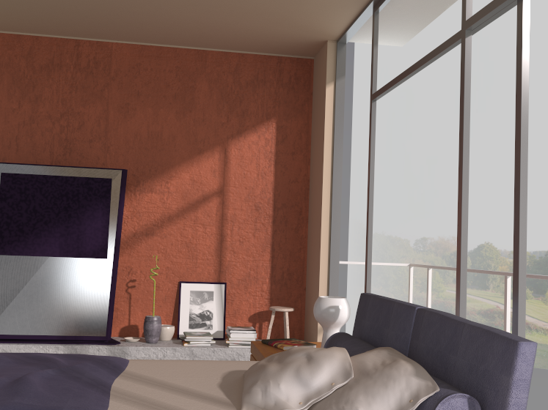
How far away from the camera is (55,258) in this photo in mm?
5757

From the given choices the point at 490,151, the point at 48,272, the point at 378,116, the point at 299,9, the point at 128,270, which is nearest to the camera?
the point at 299,9

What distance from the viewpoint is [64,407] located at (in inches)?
91.7

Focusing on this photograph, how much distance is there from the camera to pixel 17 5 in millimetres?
5516

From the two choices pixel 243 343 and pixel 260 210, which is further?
pixel 260 210

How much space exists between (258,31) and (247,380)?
4.00 meters

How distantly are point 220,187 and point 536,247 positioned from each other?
17.1 metres

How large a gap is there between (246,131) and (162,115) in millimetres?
851

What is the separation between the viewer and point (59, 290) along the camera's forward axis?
5729mm

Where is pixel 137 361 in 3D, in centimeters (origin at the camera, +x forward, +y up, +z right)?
(340, -82, -71)

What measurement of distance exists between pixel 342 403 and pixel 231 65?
15.8ft

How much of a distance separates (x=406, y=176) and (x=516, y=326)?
68.3ft

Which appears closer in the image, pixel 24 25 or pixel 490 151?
pixel 24 25

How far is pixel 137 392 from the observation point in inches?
107

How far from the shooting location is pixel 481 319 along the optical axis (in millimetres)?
21613

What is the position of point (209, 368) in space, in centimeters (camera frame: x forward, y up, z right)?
(328, -83, -33)

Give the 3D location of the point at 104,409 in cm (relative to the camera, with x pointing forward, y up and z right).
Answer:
(239, -75, -62)

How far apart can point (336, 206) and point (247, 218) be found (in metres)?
0.97

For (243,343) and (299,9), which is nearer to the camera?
(299,9)

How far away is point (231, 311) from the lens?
6.42 metres

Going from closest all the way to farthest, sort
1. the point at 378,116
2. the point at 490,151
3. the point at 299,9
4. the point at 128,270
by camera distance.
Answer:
the point at 299,9 → the point at 128,270 → the point at 490,151 → the point at 378,116

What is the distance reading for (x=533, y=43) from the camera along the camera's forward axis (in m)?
21.4

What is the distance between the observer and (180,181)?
641 cm
